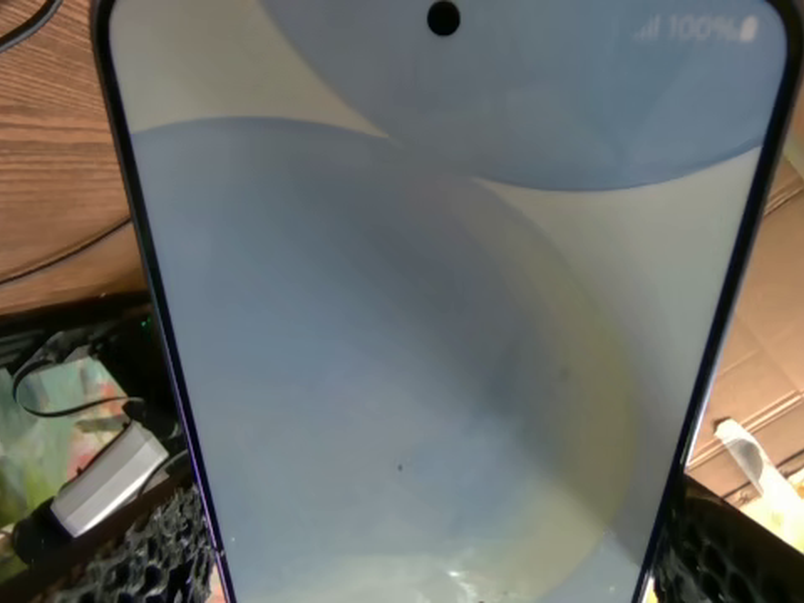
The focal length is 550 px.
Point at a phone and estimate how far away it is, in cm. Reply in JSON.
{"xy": [448, 183], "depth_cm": 6.5}
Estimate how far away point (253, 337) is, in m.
0.075
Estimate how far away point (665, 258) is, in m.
0.068
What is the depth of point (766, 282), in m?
0.928
